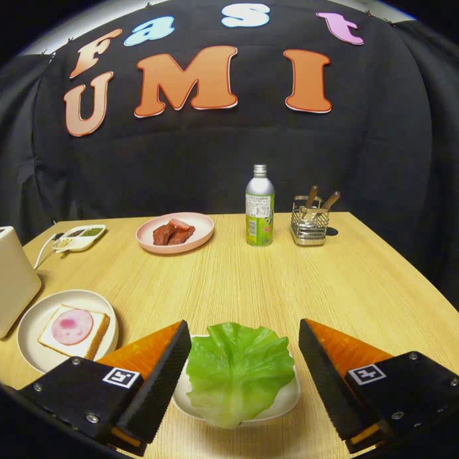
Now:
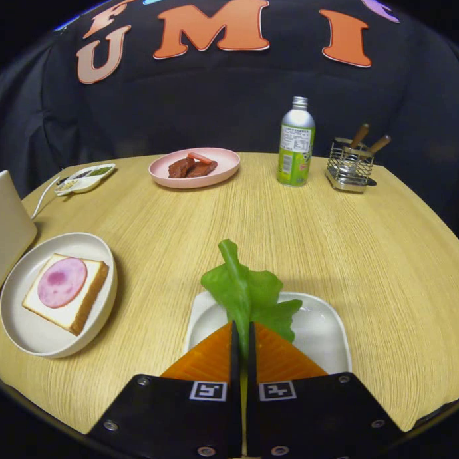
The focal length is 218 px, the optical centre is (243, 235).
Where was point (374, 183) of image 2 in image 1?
[335, 231]
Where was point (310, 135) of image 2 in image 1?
[269, 201]
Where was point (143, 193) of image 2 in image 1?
[132, 257]
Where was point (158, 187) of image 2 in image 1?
[145, 252]
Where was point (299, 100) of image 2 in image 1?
[258, 169]
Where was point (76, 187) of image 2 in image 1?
[72, 246]
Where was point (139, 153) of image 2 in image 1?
[126, 212]
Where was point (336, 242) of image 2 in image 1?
[293, 293]
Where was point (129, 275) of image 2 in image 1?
[126, 324]
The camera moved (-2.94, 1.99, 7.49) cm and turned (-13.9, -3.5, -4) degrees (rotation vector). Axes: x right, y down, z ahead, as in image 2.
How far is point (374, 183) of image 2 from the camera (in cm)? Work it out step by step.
Same point in image 1: (335, 231)
Lens distortion: too large to triangulate
Depth: about 44.2 cm
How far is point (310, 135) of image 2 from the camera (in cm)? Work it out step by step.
Same point in image 1: (269, 201)
Lens distortion: too large to triangulate
Depth: about 33.9 cm
